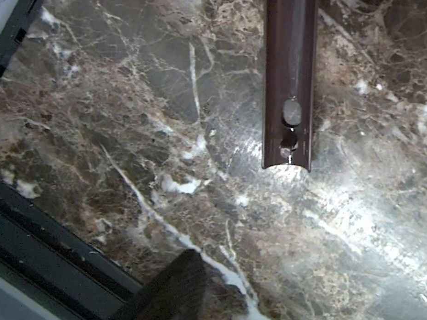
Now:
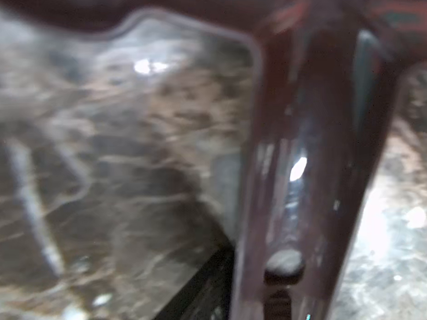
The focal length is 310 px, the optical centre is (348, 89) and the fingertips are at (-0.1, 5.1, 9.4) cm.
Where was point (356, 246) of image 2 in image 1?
[332, 106]
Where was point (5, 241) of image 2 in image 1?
[182, 94]
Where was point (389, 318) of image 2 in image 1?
[365, 170]
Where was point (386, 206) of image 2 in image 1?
[343, 78]
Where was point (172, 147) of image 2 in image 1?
[243, 45]
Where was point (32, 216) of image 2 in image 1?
[192, 80]
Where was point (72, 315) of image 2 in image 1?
[200, 141]
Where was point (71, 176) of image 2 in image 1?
[207, 60]
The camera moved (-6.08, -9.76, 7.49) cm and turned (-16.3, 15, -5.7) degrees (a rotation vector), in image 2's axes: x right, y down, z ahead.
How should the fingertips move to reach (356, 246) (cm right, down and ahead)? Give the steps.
In image 1: (332, 106)
Lens distortion: small
With the camera's turn undone = (332, 106) rotated by (16.3, -15, 5.7) degrees = (248, 9)
Shift in y = 9 − 246 = -237 px
Pixels from centre = 9 − 89 = -80 px
Depth = (focal length × move down − pixels from centre × move ahead) ÷ shift = (310 × (-9.76) − (-80) × 7.49) ÷ (-237) = (-3025.6 − (-599.2)) ÷ (-237) = -2426.4 ÷ (-237) = 10.2 cm
Right of the camera ≈ 0.3 cm
Down from the camera ≈ 4.9 cm
From the fingertips = (right, down, depth) − fingertips = (0.3, 4.9, 10.2) − (-0.1, 5.1, 9.4) = (0.4, -0.2, 0.8) cm
Would the fingertips close on that exact spot? maybe
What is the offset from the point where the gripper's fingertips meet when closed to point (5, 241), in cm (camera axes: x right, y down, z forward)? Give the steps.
In image 1: (182, 94)
Lens distortion: small
With the camera's turn undone = (182, 94) rotated by (16.3, -15, 5.7) degrees = (49, -32)
Shift in y = -32 − 241 = -273 px
Pixels from centre = -32 − 89 = -121 px
Depth = (focal length × move down − pixels from centre × move ahead) ÷ shift = (310 × (-9.76) − (-121) × 7.49) ÷ (-273) = (-3025.6 − (-906.29)) ÷ (-273) = -2119.31 ÷ (-273) = 7.8 cm
Right of the camera ≈ -8.6 cm
Down from the camera ≈ 3.6 cm
From the fingertips = (right, down, depth) − fingertips = (-8.6, 3.6, 7.8) − (-0.1, 5.1, 9.4) = (-8.5, -1.5, -1.6) cm
Would the fingertips close on that exact spot? no
